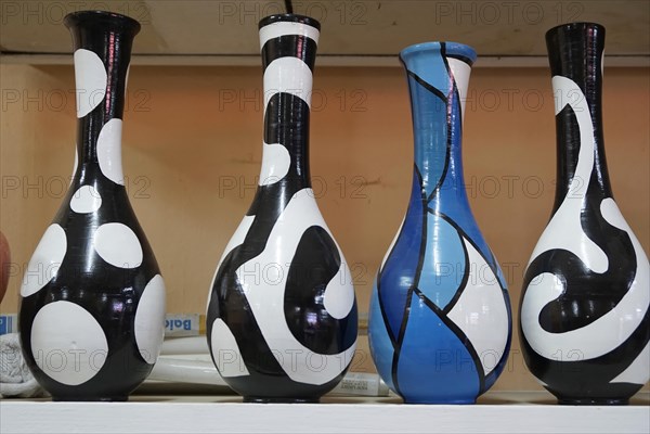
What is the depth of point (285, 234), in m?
0.627
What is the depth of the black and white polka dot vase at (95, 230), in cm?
63.5
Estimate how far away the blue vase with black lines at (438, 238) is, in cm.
63.3
